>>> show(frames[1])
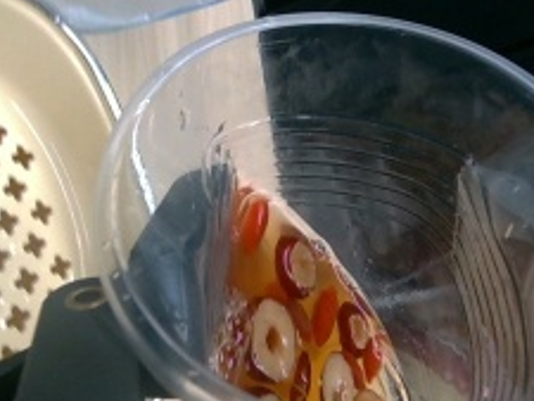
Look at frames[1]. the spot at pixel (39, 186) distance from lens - 17.2 cm
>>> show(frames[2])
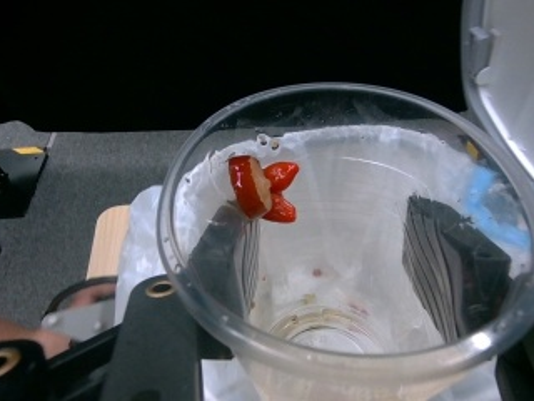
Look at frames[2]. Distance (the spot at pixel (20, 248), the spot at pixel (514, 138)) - 134.2 cm
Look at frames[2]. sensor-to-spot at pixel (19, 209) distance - 126.4 cm
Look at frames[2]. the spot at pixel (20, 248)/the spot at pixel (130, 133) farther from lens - the spot at pixel (130, 133)
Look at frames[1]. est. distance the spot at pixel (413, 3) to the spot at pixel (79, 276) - 151.5 cm
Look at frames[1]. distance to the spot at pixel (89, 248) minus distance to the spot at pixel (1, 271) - 2.5 cm
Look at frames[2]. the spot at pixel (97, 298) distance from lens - 28.8 cm
